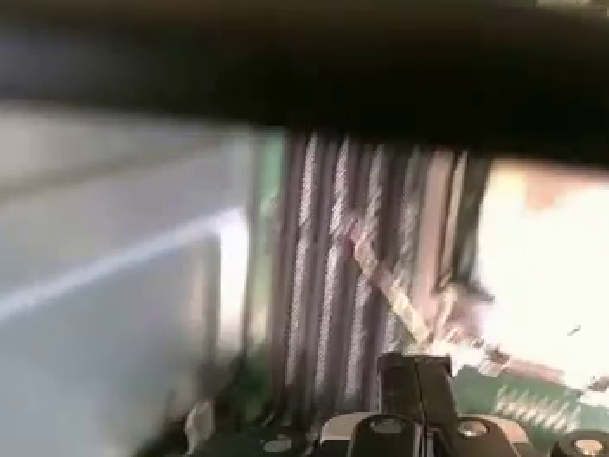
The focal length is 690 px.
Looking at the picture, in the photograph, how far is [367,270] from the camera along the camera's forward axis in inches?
7.72

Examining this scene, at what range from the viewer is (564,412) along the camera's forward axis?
0.590 ft

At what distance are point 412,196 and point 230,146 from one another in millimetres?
53

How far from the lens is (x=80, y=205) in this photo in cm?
14.8

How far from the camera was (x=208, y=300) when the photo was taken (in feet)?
0.69

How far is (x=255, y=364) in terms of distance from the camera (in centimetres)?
22.2

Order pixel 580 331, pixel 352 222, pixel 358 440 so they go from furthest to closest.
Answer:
pixel 352 222 → pixel 580 331 → pixel 358 440

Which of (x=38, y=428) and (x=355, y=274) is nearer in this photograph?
(x=38, y=428)

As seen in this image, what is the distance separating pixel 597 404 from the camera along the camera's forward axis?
0.572 feet

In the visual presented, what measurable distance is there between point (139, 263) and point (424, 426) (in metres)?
0.09

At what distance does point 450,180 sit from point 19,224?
0.10 m

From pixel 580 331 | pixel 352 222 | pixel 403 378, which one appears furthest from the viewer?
pixel 352 222

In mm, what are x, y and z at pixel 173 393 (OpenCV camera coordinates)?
(-37, 47, 205)

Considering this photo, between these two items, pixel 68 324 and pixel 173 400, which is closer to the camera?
pixel 68 324

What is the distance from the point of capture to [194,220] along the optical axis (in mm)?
187

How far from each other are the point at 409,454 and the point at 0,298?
3.24 inches

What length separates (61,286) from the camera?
15.1cm

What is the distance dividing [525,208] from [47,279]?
0.358ft

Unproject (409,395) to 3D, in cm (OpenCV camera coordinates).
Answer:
(2.1, 3.3, 13.6)

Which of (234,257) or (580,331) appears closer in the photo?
(580,331)

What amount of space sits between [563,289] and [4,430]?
12.9 cm

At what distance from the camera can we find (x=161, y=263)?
0.18m

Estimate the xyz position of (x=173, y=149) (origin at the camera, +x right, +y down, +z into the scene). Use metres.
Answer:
(-0.032, -0.020, 0.171)
